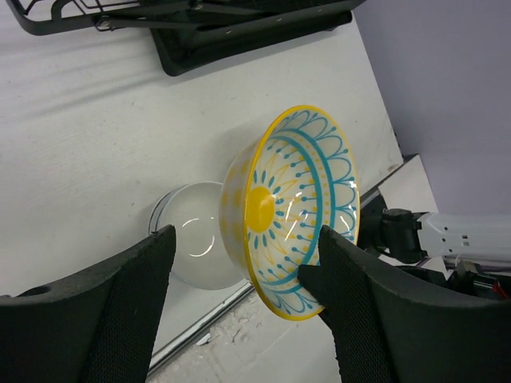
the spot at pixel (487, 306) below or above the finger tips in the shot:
below
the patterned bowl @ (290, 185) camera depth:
9 in
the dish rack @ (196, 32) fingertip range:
12 in
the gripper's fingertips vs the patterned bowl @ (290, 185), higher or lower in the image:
lower
